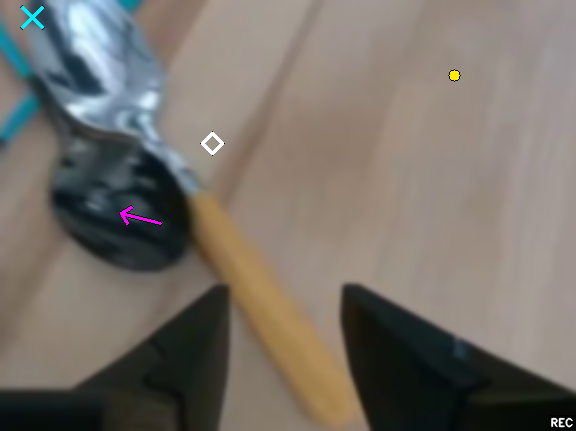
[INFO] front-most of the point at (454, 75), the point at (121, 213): the point at (121, 213)
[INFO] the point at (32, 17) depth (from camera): 5.6 in
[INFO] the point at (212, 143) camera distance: 6.7 in
